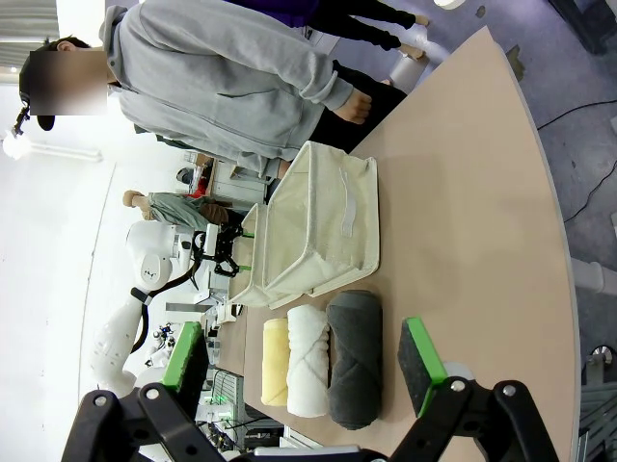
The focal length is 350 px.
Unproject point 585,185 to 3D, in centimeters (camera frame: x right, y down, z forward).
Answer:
(95.9, -18.3, 94.2)

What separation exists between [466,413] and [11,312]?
5800 millimetres

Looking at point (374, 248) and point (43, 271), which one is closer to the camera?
point (374, 248)

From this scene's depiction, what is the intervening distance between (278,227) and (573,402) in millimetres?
680

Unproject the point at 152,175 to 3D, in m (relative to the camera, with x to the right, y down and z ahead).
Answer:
(-2.851, -1.130, 5.874)

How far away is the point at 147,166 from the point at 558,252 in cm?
651.0

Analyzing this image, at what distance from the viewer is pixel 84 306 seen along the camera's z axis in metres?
4.425

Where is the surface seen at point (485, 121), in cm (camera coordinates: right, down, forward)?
(22.3, -14.7, 39.0)

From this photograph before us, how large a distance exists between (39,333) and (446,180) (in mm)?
5475

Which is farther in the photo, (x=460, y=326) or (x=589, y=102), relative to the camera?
(x=589, y=102)

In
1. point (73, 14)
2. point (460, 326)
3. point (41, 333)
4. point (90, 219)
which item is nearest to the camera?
point (460, 326)

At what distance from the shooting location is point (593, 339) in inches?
33.23

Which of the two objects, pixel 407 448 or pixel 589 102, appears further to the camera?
pixel 589 102

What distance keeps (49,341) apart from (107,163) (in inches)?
134.42

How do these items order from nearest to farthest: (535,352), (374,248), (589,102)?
(535,352) < (374,248) < (589,102)

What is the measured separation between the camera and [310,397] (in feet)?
1.948

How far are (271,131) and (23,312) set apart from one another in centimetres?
525.3

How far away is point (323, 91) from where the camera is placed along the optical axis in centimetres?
67.0

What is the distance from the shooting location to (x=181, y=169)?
5.532 meters

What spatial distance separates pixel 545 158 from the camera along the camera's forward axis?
31.2 cm

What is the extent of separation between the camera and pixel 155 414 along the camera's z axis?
0.084 meters

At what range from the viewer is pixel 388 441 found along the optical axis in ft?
1.470

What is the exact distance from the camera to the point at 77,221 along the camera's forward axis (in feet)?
16.343
